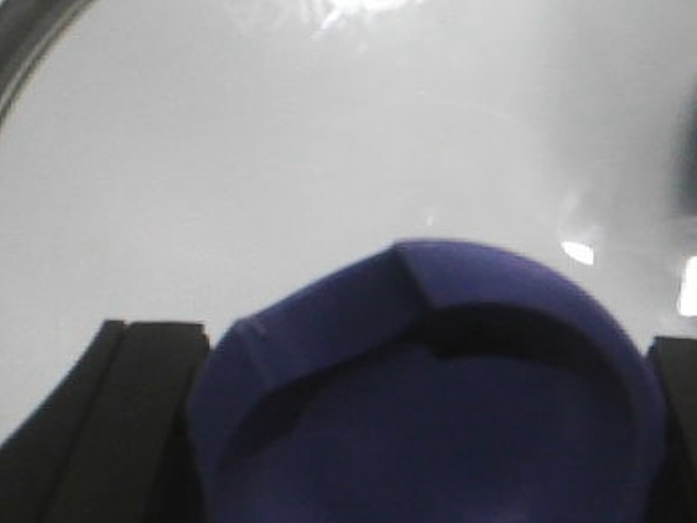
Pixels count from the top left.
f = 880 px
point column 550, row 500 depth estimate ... 0.09 m
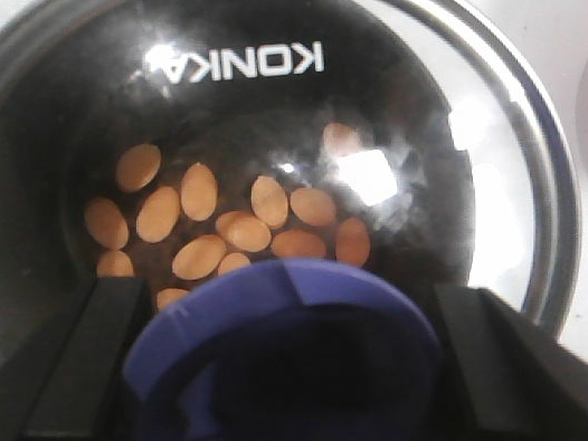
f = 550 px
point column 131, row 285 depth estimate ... 0.10 m
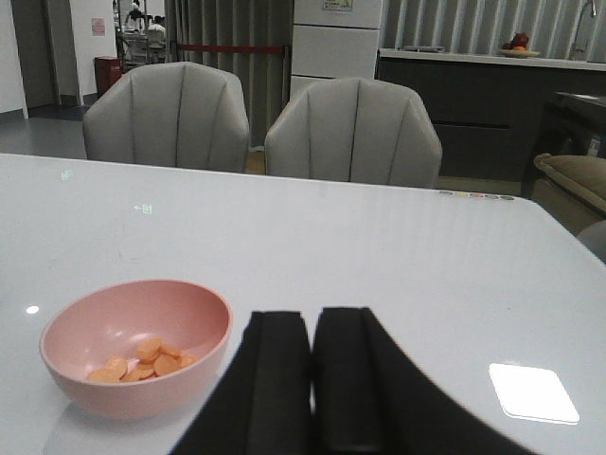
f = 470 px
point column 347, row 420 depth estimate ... 0.08 m
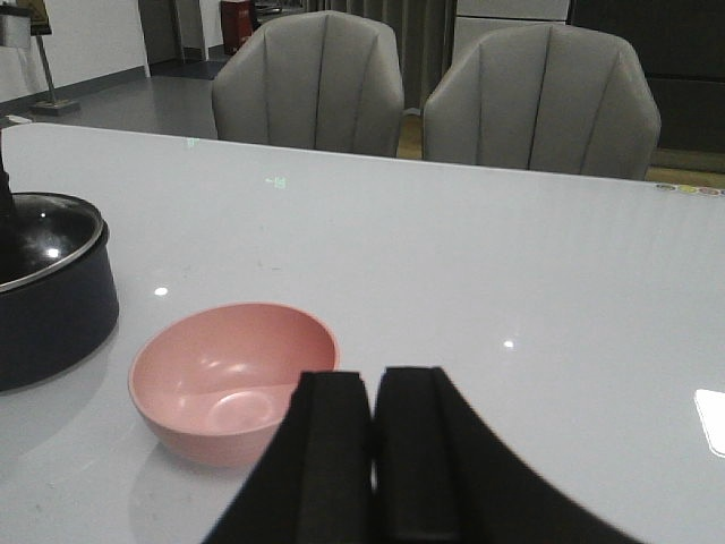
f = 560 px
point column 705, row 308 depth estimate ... 0.53 m
